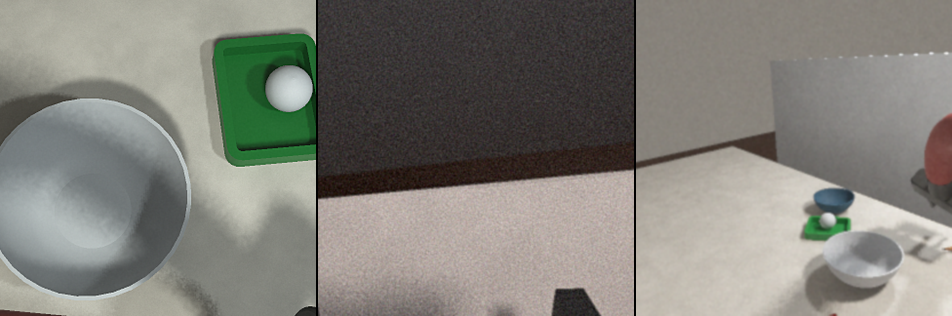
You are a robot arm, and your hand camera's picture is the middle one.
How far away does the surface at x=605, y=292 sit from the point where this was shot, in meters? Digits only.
0.149
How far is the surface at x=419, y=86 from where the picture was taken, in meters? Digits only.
0.694
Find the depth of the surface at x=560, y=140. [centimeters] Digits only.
103.0
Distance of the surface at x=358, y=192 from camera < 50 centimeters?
no
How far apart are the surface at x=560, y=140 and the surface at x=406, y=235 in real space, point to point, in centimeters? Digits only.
89.6
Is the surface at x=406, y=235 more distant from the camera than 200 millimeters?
no
